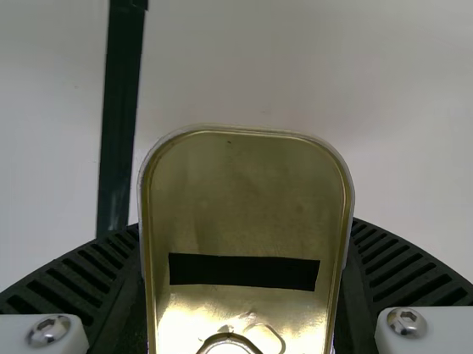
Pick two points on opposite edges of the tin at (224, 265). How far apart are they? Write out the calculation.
Actual span ≈ 5.5 cm
Edges: (141, 265), (344, 265)
Span in pixels = 344 − 141 = 203 px
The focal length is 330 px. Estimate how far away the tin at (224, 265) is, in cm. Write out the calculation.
Distance from the camera = focal length × actual span ÷ span in pixels = 330 × 5.5 ÷ 203 = 8.9 cm
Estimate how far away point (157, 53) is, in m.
0.177
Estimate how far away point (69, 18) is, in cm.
17.0
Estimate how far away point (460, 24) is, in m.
0.183
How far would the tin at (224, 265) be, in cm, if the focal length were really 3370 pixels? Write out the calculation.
Distance from the camera = focal length × actual span ÷ span in pixels = 3370 × 5.5 ÷ 203 = 91.3 cm
